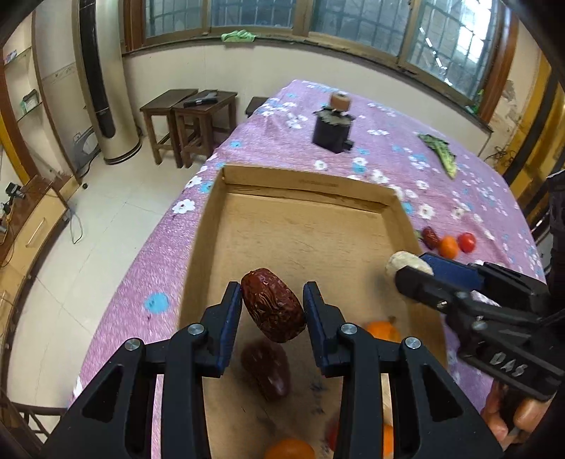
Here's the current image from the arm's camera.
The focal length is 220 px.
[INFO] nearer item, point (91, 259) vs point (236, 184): Point (236, 184).
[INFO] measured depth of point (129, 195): 123 centimeters.
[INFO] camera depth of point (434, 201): 28 centimeters.
